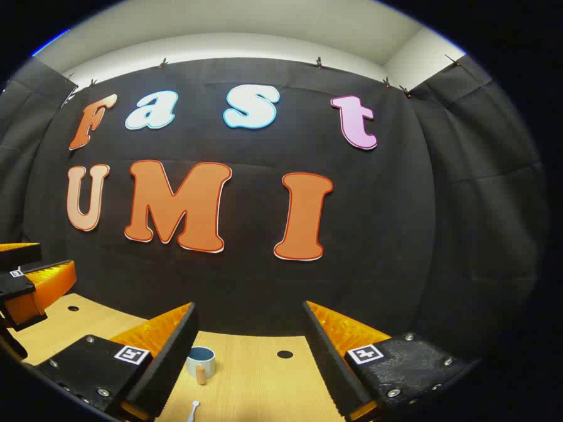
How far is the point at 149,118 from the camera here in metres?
0.56

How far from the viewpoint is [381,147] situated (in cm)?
67.6

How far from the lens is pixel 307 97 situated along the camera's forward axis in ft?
2.11

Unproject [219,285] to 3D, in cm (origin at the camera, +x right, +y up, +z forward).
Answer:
(-19.5, -27.6, 59.0)

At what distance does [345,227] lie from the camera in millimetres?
643

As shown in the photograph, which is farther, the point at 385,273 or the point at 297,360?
the point at 385,273

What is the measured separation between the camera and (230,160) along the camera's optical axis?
59.6 cm

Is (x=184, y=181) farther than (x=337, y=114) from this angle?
No

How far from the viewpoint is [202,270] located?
0.58m

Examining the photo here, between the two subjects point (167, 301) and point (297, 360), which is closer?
point (297, 360)

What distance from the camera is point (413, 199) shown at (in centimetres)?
69.0

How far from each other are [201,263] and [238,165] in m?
0.37

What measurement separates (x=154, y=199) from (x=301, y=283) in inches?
22.60

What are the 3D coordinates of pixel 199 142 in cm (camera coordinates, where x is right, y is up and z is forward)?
(-25.6, 26.0, 58.3)

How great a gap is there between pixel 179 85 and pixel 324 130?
0.59 metres

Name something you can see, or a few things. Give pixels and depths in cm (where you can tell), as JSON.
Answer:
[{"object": "desktop", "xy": [252, 390]}, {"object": "toothbrush", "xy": [190, 421]}, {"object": "cup", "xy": [201, 362], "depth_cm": 30.7}]

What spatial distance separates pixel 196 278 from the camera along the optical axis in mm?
578

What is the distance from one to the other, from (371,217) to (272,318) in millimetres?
532
